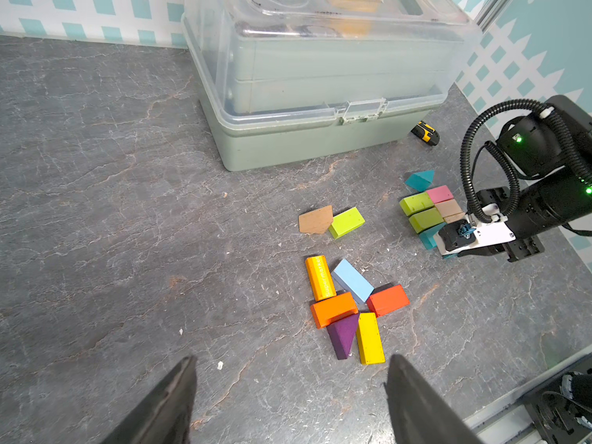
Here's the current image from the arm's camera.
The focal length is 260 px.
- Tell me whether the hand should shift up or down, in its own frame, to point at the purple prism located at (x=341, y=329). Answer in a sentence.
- Move down.
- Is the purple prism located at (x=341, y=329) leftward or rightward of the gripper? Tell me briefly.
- Right, judging by the image.
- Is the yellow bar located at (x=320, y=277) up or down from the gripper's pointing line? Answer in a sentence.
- Move the gripper down.
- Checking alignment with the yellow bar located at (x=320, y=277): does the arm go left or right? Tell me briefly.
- Right, no doubt.
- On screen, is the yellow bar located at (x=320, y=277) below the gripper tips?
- No.
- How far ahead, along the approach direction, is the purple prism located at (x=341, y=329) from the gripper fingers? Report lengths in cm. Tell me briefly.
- Something like 18.0 centimeters.
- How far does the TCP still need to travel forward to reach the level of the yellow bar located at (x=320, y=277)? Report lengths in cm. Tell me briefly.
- 23.7 centimeters forward.
